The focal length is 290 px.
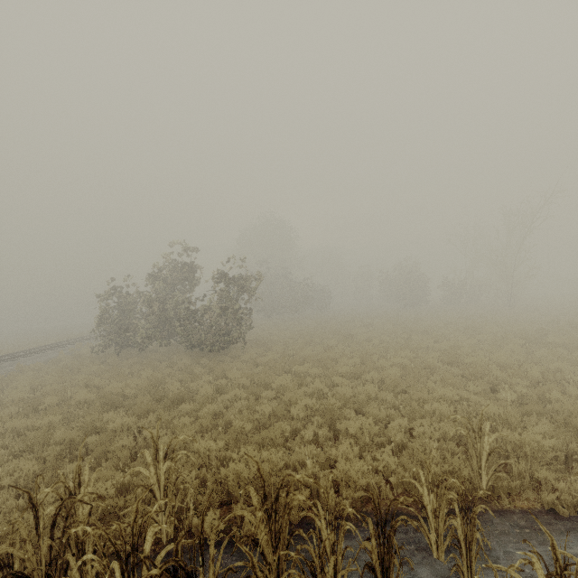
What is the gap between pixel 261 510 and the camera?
2.94 m

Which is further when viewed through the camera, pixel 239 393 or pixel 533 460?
pixel 239 393

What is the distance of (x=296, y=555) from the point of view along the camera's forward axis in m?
2.80

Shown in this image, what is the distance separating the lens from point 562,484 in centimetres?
453

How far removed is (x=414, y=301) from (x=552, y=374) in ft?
96.2

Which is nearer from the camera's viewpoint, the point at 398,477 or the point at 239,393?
the point at 398,477

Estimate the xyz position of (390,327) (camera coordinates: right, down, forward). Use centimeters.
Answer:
(776, 293, 2206)

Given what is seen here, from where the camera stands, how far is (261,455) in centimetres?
555

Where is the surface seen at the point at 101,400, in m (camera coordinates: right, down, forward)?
(-6.19, 3.68, 9.55)

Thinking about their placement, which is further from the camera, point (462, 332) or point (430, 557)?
point (462, 332)

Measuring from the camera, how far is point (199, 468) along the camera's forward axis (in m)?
5.96

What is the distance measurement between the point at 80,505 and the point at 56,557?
502 mm

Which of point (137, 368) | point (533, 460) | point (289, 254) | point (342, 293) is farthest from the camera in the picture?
point (342, 293)

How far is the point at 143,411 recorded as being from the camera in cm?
842

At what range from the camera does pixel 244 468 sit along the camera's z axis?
5047 mm

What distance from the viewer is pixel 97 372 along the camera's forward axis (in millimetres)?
13930

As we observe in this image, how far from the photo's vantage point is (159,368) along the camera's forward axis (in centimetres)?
1438

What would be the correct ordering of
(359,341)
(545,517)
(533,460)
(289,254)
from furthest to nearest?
(289,254) > (359,341) > (533,460) > (545,517)
